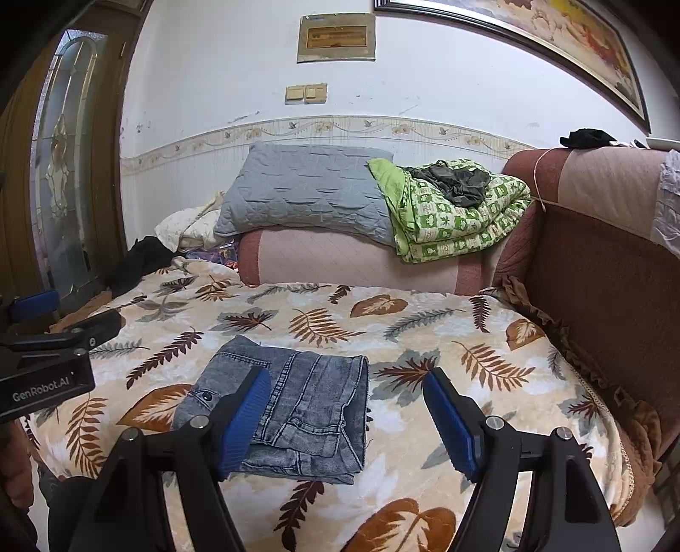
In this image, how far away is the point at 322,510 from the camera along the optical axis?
0.22 meters

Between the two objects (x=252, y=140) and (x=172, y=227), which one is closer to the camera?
(x=172, y=227)

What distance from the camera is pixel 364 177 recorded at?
2.490 ft

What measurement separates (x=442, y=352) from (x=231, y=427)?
485mm

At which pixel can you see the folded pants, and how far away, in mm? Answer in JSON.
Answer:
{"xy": [306, 404], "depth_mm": 308}

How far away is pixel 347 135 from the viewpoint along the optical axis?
88.1 cm

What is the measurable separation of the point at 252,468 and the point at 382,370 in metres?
0.28

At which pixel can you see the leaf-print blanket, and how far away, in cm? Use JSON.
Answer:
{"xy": [467, 382], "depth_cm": 41.2}

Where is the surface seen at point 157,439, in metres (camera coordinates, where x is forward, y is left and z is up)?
(0.060, 0.062, -0.046)

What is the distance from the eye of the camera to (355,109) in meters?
0.83

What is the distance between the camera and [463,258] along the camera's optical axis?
0.76 m

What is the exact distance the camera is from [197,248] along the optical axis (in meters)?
0.83

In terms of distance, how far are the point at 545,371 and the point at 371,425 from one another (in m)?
0.39

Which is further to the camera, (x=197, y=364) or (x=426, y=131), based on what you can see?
(x=426, y=131)

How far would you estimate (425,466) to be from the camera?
269 mm

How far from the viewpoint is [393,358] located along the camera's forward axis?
0.48 metres

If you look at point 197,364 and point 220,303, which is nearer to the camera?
point 197,364

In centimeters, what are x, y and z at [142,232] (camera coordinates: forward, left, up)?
(109.8, 112.4, 37.4)

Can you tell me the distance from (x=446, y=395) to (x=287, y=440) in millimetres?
227
